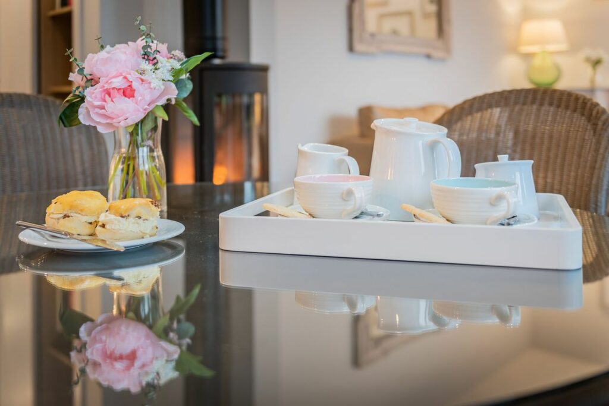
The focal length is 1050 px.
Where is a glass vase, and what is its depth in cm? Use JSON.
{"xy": [138, 163], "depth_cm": 157.0}
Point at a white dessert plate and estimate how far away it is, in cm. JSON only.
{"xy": [85, 248], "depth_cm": 125.8}
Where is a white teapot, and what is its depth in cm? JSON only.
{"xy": [409, 163], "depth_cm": 135.7}
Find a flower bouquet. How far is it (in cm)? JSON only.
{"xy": [131, 106], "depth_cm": 145.2}
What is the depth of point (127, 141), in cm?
157.2
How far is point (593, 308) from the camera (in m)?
1.061
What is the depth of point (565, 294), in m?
1.100
